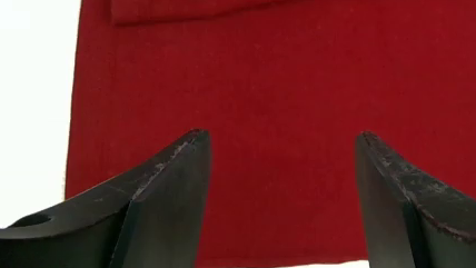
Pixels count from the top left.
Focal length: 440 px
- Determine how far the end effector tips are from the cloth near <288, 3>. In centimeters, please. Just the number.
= 20.1
